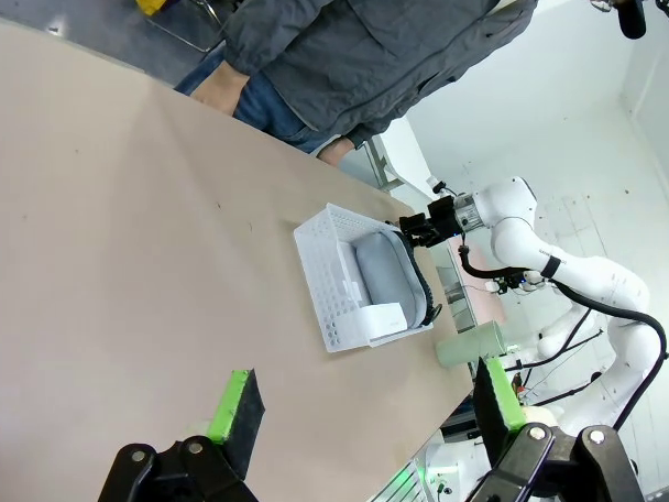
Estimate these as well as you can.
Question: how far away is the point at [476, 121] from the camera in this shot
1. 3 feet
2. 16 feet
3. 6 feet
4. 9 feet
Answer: 4

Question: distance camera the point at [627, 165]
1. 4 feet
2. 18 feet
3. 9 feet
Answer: 3

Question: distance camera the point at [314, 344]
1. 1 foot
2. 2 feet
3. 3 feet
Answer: 2

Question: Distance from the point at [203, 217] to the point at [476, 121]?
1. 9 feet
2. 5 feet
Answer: 1

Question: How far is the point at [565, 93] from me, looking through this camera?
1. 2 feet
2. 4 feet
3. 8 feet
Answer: 3

